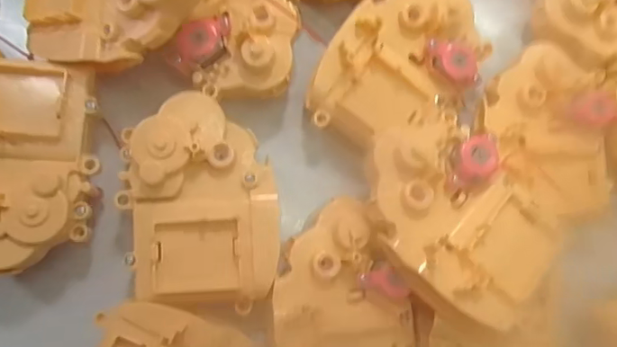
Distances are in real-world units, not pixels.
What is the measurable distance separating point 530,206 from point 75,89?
0.221 metres

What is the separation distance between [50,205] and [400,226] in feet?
0.504

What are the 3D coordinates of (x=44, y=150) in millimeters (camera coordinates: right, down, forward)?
(-123, -11, 249)

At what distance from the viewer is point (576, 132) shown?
0.951 feet

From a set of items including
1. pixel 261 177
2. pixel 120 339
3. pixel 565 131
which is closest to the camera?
pixel 120 339

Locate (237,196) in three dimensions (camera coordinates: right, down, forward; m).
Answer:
(-0.034, 0.011, 0.257)

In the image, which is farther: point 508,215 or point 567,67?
point 567,67

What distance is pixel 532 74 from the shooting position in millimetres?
288

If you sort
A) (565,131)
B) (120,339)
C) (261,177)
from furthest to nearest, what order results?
1. (565,131)
2. (261,177)
3. (120,339)

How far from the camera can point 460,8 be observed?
28.0cm

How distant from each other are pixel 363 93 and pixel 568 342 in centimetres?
16.0

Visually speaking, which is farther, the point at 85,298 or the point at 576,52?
the point at 576,52

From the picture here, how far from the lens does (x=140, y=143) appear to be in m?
0.244

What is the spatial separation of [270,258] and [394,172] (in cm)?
7.1

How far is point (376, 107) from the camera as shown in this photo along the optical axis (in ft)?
0.900

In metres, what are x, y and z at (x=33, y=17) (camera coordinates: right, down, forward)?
(-0.132, -0.075, 0.255)

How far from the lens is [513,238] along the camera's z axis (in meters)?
0.246

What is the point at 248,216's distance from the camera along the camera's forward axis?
256 millimetres

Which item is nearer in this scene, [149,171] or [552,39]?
[149,171]

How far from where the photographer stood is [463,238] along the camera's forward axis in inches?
9.49

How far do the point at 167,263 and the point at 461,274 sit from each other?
132mm

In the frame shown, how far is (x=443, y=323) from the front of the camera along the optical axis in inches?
10.14

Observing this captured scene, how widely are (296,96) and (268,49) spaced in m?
0.041
